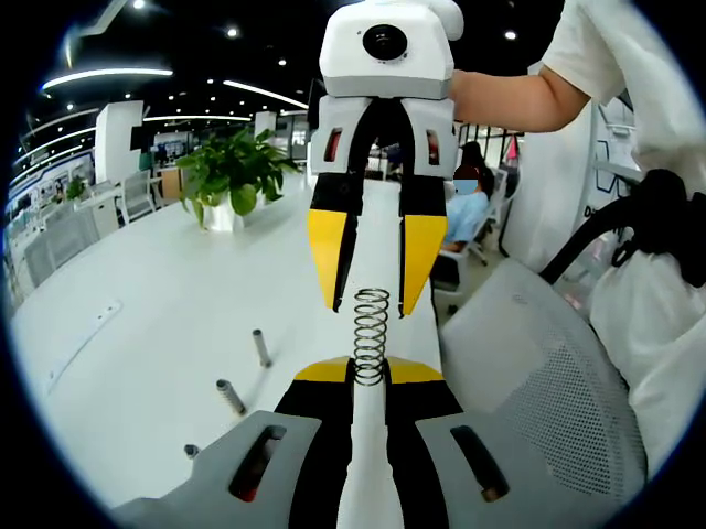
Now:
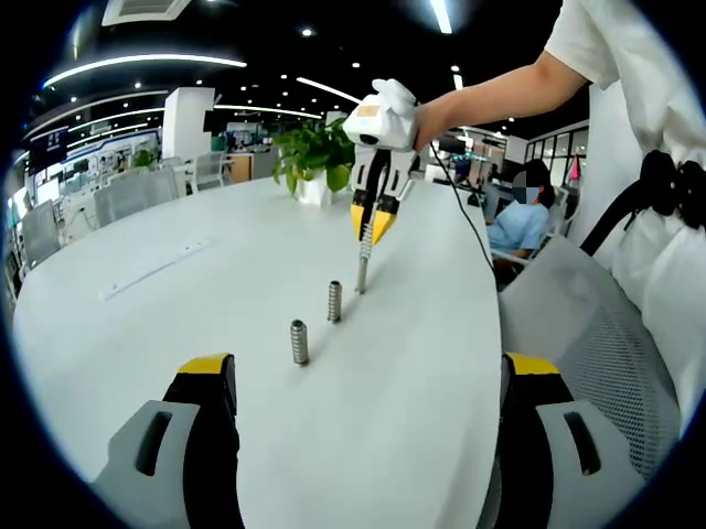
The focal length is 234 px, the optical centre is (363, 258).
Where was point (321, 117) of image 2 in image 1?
[250, 119]
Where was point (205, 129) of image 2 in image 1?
[132, 147]
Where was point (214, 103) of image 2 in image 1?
[143, 116]
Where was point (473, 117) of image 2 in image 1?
moved
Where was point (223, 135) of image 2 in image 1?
[154, 149]
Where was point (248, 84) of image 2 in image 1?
[176, 92]
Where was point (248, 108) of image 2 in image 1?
[178, 117]
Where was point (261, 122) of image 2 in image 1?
[192, 131]
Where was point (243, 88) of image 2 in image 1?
[171, 97]
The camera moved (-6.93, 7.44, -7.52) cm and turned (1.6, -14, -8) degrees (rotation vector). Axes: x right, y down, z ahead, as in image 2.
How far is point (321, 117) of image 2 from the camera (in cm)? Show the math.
Same point in image 1: (250, 119)
Lens distortion: too large to triangulate
Estimated depth ≈ 576.2 cm
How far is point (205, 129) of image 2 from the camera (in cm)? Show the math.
Same point in image 1: (132, 147)
Lens distortion: too large to triangulate
Estimated depth ≈ 262.9 cm
